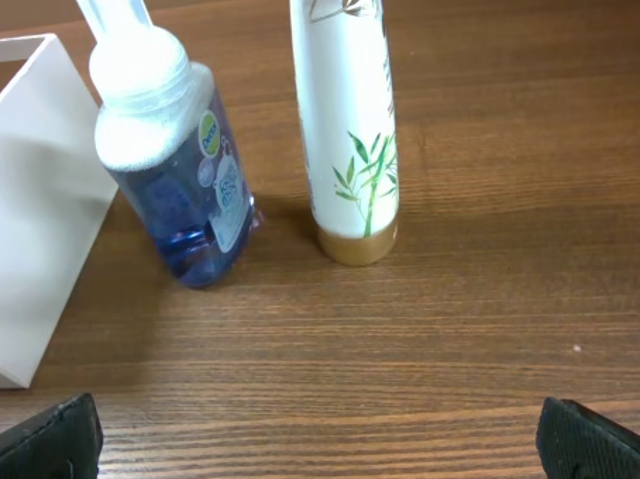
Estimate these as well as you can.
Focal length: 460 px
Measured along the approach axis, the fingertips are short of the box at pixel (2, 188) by 15 cm.
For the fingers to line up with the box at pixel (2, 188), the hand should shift 17 cm left.
